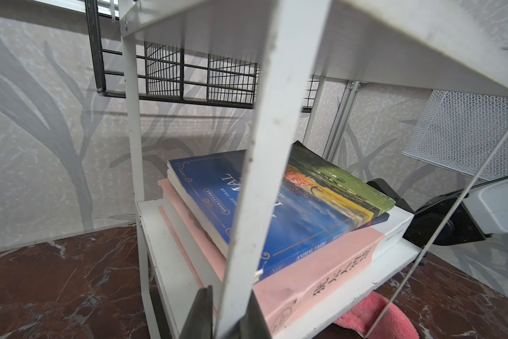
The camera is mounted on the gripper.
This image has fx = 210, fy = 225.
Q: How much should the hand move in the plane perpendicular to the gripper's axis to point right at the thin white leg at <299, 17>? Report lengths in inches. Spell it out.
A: one inch right; four inches up
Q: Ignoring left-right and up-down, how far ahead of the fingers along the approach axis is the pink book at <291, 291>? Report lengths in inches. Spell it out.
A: one inch
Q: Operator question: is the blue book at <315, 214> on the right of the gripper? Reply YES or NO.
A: YES
